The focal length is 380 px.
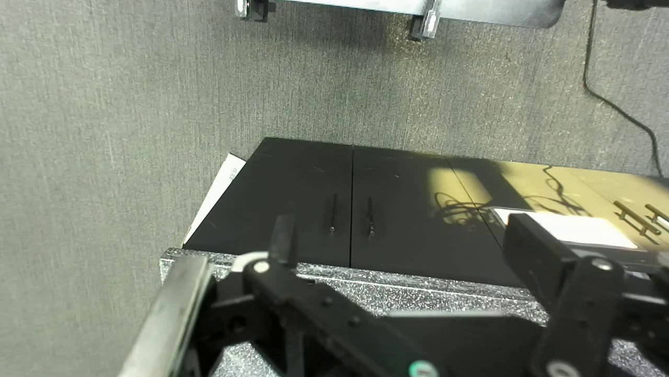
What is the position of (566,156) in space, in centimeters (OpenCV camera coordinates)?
(79.6, -11.5, 131.9)

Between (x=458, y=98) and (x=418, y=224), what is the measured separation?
63.9 centimetres

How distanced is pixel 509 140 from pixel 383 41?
1.792ft

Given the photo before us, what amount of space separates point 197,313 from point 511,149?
140.1 cm

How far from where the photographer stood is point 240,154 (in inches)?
57.50

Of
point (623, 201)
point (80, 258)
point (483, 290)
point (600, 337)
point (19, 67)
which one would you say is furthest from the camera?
point (80, 258)

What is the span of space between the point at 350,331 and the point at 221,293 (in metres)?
0.047

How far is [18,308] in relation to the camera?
1855 millimetres

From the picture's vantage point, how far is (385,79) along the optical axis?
4.241 ft

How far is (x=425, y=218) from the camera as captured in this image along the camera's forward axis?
86.0 cm

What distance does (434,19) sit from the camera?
50.6 centimetres

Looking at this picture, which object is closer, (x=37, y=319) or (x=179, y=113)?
(x=179, y=113)

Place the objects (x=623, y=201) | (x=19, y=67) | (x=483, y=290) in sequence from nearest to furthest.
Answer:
1. (x=483, y=290)
2. (x=623, y=201)
3. (x=19, y=67)

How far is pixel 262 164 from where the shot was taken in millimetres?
1129

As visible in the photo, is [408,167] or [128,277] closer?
[408,167]

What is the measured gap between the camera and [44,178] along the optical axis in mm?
1569

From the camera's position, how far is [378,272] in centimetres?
61.6

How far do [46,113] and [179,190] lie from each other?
55.6 centimetres

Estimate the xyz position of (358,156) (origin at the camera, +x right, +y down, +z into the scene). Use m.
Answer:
(0.076, -0.109, 1.243)

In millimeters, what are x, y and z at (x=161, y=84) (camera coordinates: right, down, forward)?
(-625, -381, 1382)

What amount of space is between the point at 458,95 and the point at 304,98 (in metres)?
0.524

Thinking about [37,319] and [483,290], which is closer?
[483,290]

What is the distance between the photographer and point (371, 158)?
48.85 inches
